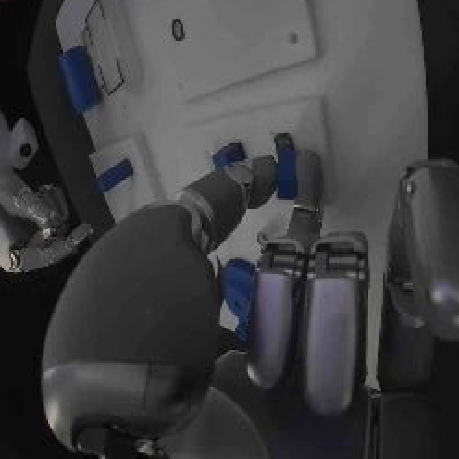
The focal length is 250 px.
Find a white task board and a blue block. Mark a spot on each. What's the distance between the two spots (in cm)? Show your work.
White task board: pixel (239, 4), depth ~ 11.9 cm
Blue block: pixel (76, 65), depth ~ 22.9 cm
Offset in the image plane ~ 18.6 cm
Depth offset = 22.9 - 11.9 = 11.0 cm
Straight-line distance = sqrt(offset in the image plane**2 + depth offset**2) = sqrt(18.6**2 + 11.0**2) = 21.6 cm
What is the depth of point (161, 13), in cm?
15.2
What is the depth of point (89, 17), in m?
0.182
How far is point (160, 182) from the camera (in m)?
0.256
